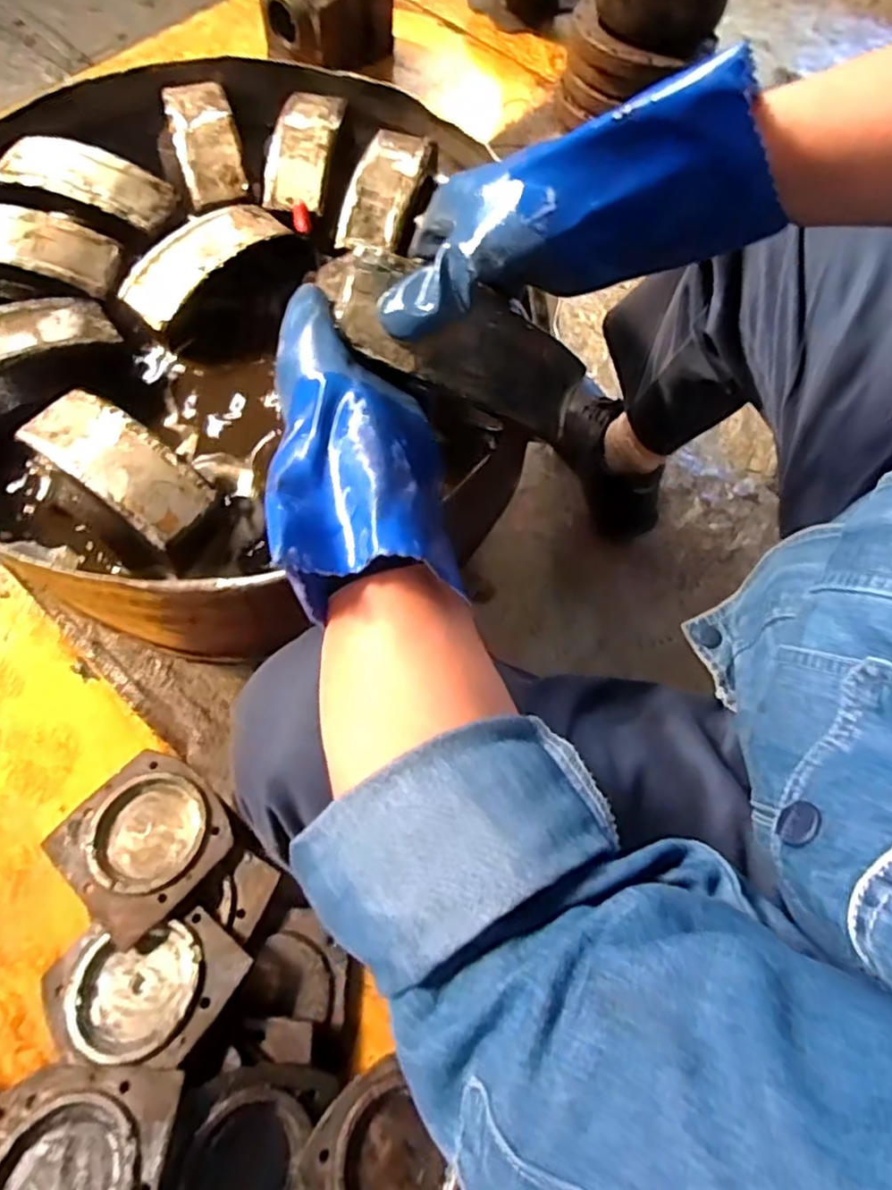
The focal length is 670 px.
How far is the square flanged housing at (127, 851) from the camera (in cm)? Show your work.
Edge pixels: (87, 912), (215, 793)
Actual size ≈ 19.3 cm
Size in pixels = sqrt((215 - 87)^2 + (912 - 793)^2) = 175 px
Distance = focal length * actual size / size in pixels = 670 * 19.3 / 175 = 73.9 cm
